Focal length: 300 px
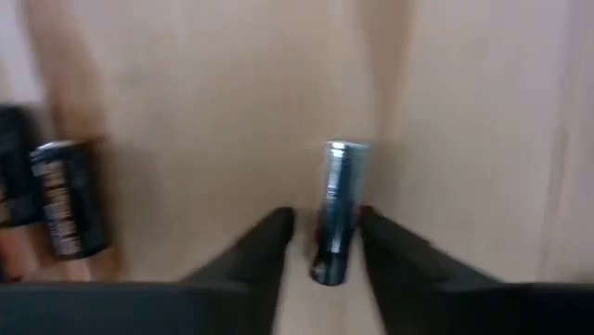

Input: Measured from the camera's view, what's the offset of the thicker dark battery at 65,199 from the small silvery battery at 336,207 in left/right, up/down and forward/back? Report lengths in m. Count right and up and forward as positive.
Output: -0.076, 0.003, -0.008
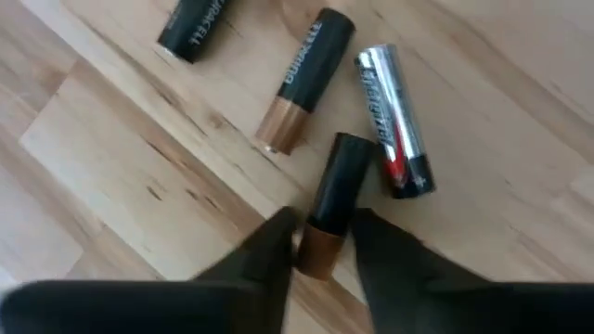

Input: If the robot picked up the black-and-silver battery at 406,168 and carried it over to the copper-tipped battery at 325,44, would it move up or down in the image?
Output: up
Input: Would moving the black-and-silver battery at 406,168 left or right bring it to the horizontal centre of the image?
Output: left
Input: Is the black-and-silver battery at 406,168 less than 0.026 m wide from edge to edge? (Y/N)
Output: Y.
